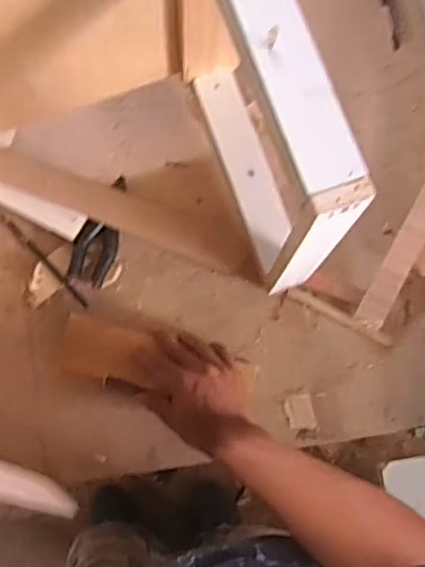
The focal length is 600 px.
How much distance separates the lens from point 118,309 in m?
0.734

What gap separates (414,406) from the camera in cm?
70.7

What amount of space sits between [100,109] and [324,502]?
1.870ft

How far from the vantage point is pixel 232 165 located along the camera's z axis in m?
0.731

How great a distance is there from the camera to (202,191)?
78.9cm

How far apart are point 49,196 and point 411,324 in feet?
1.562

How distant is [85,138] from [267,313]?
32.3 centimetres

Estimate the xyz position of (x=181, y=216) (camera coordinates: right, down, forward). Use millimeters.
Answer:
(-40, -81, 781)

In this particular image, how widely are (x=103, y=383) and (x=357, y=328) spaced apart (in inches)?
12.17

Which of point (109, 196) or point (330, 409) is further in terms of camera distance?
point (109, 196)

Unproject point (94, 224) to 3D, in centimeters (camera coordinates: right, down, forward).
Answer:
(-14.6, -7.0, 75.2)

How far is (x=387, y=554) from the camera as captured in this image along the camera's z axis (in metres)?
0.423

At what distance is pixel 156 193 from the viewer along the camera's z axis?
78.8cm

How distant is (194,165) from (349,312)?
274 mm

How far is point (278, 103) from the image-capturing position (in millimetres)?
485

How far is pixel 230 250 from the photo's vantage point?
0.761m

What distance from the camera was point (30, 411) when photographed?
0.706m

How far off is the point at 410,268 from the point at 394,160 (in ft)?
0.527

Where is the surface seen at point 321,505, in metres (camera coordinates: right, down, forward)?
(0.087, 0.180, 0.471)
